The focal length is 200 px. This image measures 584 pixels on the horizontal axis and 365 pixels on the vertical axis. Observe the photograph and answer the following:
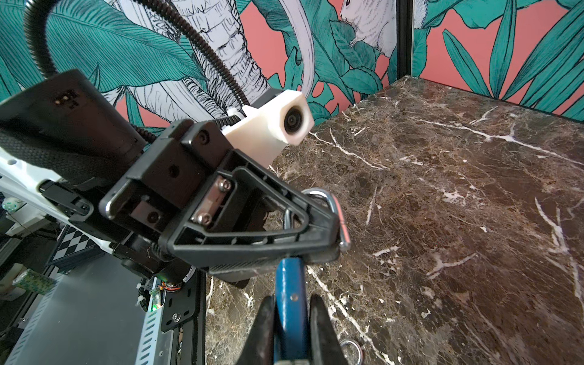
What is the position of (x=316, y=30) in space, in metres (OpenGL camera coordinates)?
(0.071, 0.393, -0.539)

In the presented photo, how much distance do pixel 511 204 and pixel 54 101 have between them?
19.68 inches

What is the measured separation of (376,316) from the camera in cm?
27.0

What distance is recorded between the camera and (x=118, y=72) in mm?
460

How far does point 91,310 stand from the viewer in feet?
1.494

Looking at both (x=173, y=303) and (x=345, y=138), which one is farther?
(x=345, y=138)

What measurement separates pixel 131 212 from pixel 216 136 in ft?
0.185

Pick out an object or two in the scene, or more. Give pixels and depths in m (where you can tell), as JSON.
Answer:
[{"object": "blue lock", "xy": [290, 277], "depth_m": 0.088}, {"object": "small metal ring", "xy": [350, 347]}]

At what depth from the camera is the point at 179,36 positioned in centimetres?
45.9

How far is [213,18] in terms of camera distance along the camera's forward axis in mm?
461

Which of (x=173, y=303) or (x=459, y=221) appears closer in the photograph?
(x=459, y=221)

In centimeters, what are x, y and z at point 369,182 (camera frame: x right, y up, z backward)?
(16.2, 1.2, -41.8)

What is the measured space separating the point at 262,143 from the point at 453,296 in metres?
0.291

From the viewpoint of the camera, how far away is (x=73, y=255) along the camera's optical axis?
54.8cm

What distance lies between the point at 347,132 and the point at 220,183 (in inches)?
19.78

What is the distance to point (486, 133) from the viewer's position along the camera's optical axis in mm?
394

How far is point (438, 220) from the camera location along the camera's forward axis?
32.1cm

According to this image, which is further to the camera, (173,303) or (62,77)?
(173,303)
